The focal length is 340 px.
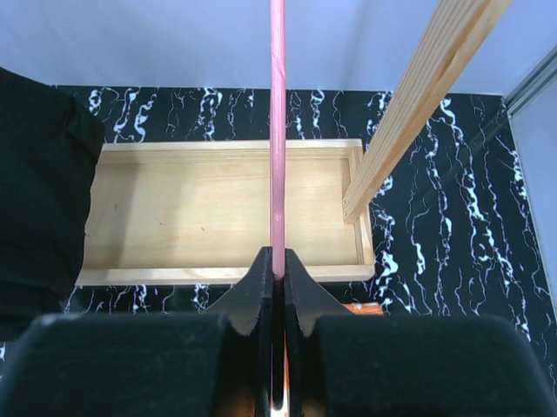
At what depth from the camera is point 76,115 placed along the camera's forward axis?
0.394 meters

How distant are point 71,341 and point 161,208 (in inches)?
23.48

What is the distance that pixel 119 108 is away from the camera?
2.218ft

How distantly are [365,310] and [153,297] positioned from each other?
0.337m

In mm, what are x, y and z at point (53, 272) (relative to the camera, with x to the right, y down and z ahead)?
(-234, 62, 346)

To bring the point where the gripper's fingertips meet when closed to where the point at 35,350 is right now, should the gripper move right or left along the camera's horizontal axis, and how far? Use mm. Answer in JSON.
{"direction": "left", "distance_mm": 21}

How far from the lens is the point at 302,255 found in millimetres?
568

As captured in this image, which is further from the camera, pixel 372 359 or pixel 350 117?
pixel 350 117

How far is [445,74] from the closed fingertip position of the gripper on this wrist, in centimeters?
17.5

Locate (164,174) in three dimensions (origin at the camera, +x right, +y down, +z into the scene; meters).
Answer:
(-0.215, -0.069, 0.620)

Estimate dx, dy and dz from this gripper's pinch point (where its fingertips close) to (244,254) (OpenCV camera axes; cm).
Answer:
(-6.0, 5.2, 42.0)

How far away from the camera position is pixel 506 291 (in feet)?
1.801

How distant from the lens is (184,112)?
0.672 metres

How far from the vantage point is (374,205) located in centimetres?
60.2

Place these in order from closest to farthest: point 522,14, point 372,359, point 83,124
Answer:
point 372,359
point 83,124
point 522,14

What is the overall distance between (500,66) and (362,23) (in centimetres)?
28.4

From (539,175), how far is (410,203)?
0.240m

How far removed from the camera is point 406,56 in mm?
601

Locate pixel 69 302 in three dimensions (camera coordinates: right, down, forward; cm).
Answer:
(-34.5, 14.7, 54.6)

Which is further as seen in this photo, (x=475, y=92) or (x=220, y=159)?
(x=475, y=92)

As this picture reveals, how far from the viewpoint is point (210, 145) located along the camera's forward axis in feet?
1.933

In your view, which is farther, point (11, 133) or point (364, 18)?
point (364, 18)

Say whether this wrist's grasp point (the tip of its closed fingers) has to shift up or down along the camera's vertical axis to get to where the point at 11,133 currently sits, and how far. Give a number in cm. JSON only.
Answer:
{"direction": "up", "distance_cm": 9.6}

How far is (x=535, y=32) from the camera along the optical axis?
0.545m

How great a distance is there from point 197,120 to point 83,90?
0.252m

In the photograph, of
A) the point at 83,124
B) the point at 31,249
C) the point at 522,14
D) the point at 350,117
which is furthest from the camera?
the point at 350,117

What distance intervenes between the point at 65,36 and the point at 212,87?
26.1 centimetres
